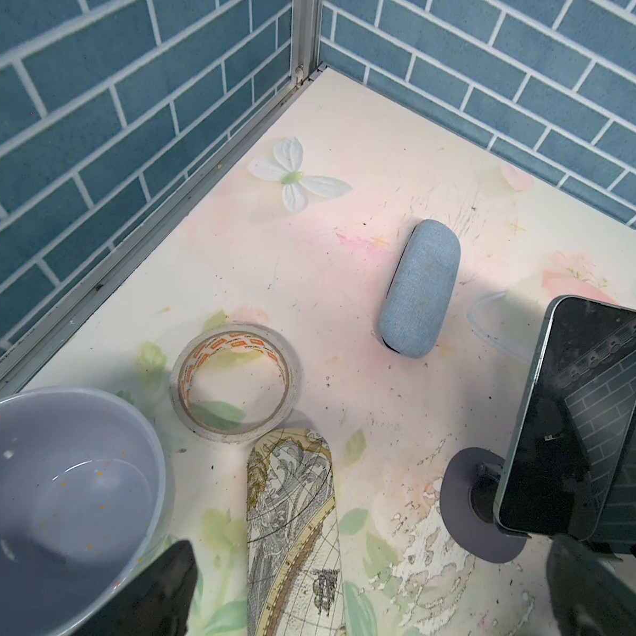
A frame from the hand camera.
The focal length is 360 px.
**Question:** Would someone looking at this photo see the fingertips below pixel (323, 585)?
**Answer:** No.

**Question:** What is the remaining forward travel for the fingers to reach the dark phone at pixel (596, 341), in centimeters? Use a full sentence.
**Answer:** The remaining forward travel before the fingers are even with the dark phone at pixel (596, 341) is 13.5 centimeters.

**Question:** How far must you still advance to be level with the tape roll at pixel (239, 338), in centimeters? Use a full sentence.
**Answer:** The tape roll at pixel (239, 338) lies ahead of the gripper tips, along the gripper axis, by 21.5 centimeters.

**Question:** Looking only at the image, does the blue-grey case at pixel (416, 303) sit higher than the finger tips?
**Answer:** Yes.

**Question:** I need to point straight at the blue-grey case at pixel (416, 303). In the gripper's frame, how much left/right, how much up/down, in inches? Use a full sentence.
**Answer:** Aligning the claw with the blue-grey case at pixel (416, 303) in the gripper frame takes 1.9 inches to the right and 1.2 inches down.

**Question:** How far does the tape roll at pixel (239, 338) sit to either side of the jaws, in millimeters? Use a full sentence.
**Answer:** Lining my fingers up with the tape roll at pixel (239, 338) takes a sideways move of 107 millimeters to the left.

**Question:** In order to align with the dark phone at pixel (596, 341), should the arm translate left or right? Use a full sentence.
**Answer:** To line up with the dark phone at pixel (596, 341), the gripper must shift right.

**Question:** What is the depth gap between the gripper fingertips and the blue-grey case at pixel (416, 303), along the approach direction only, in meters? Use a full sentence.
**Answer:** The approach depth from the fingertips to the blue-grey case at pixel (416, 303) is about 0.258 meters.

